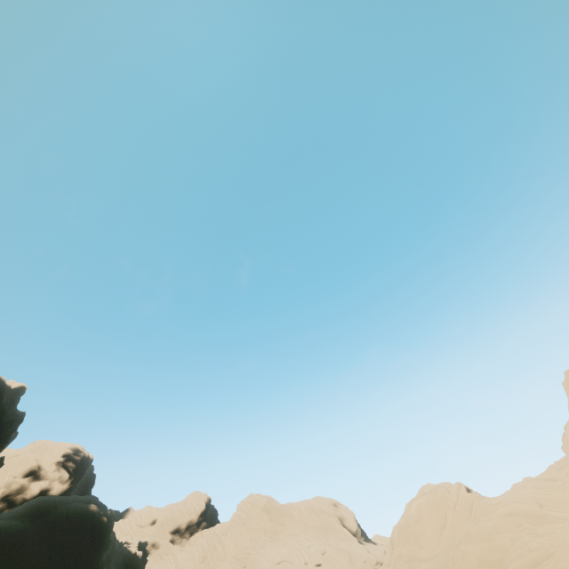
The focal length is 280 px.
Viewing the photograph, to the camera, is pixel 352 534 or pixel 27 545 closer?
pixel 27 545

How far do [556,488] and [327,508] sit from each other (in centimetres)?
7120

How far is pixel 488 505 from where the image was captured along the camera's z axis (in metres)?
17.2

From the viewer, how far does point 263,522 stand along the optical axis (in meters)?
75.6

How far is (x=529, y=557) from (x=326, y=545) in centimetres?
6991

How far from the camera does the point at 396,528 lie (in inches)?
914

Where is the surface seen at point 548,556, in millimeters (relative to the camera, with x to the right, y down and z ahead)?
(10415, 10730, 11203)

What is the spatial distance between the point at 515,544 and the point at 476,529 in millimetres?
2807

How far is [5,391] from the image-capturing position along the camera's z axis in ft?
143

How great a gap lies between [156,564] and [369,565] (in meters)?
51.5

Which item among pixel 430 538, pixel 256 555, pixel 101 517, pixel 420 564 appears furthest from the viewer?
pixel 256 555

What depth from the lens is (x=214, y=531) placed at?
7912 cm

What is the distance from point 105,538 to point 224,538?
183 feet

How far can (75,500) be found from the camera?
37.2 m

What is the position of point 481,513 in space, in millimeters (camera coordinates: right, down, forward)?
(11908, 13843, 17203)

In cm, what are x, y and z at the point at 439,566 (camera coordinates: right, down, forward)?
(912, 1659, 1672)

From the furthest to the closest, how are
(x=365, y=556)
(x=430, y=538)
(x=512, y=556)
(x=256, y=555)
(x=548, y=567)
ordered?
(x=256, y=555), (x=365, y=556), (x=430, y=538), (x=512, y=556), (x=548, y=567)

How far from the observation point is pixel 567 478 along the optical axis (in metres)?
19.1

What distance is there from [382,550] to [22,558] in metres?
70.7

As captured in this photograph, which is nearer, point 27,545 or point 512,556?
point 512,556

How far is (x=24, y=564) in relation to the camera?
27.3m

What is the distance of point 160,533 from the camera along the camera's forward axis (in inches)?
3140
